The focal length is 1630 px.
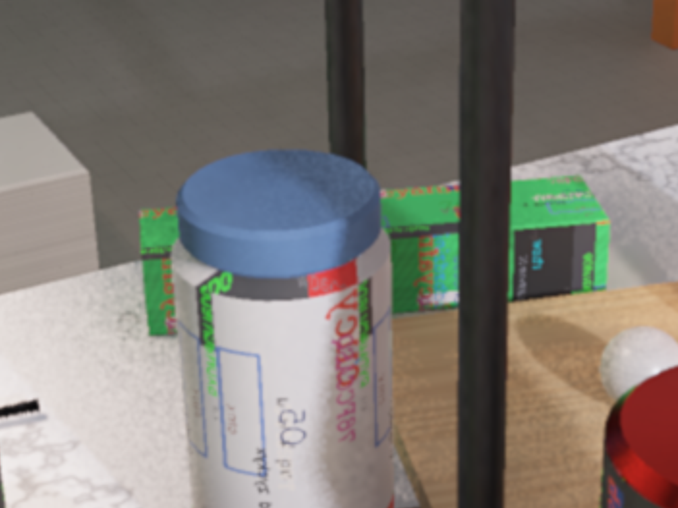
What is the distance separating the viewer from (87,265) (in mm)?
1856

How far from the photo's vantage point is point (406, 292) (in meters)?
0.67

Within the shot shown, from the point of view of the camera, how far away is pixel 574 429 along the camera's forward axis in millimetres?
574

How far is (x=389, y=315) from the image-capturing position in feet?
1.62

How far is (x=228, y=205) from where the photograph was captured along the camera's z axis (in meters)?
0.47

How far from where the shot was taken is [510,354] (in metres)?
0.62

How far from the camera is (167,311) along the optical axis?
658 millimetres

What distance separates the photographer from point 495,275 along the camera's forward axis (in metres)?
0.43

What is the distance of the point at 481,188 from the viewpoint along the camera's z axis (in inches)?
16.38
